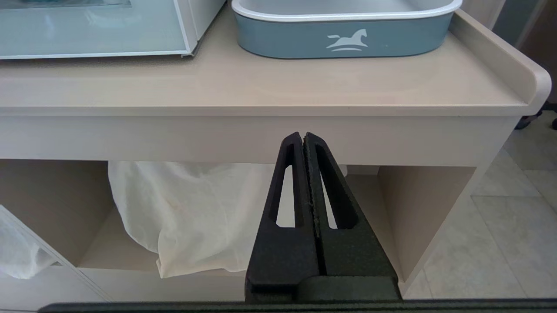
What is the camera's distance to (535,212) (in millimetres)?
1210

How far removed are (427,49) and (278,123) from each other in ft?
0.817

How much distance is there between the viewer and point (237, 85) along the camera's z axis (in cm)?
36.2

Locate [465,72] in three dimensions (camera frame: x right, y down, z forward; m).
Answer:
(0.242, -0.107, 0.357)

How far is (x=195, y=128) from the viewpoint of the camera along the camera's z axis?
1.169ft

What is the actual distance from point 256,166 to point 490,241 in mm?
1129

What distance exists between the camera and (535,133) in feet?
5.011

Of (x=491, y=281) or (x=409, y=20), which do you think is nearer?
(x=409, y=20)

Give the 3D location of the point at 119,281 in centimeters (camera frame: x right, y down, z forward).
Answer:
(-42.9, 34.0, 75.2)

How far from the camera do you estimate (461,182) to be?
16.67 inches

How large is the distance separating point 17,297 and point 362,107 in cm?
121.6

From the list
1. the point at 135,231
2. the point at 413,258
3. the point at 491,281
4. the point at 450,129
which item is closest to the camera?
the point at 450,129

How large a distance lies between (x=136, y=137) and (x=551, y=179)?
177.9cm

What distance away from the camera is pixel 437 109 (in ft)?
1.021

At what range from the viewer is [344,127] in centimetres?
34.0

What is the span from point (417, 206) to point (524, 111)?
0.317m

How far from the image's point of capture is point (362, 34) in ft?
1.235

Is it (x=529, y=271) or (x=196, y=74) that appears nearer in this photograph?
(x=196, y=74)

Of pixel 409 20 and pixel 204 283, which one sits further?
pixel 204 283

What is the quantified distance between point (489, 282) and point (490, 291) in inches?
1.37

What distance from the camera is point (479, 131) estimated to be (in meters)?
0.336

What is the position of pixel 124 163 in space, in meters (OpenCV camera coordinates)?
(-0.314, 0.015, 0.572)

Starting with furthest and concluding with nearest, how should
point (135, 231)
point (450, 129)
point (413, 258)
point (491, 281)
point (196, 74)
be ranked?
point (491, 281) > point (135, 231) > point (413, 258) > point (196, 74) > point (450, 129)
